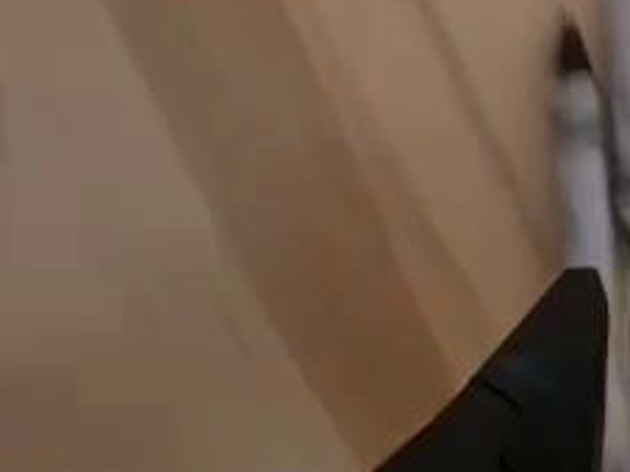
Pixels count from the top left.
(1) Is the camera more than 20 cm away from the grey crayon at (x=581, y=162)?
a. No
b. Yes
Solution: a
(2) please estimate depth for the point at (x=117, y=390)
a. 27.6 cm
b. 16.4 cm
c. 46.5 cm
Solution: b
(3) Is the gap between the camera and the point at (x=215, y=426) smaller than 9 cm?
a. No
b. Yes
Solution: a
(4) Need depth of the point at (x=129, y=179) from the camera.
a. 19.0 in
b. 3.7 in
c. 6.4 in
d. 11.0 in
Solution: c
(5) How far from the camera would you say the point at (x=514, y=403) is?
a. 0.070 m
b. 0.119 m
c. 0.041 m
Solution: a
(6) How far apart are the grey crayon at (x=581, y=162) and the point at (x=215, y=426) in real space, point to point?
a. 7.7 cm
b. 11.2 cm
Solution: a
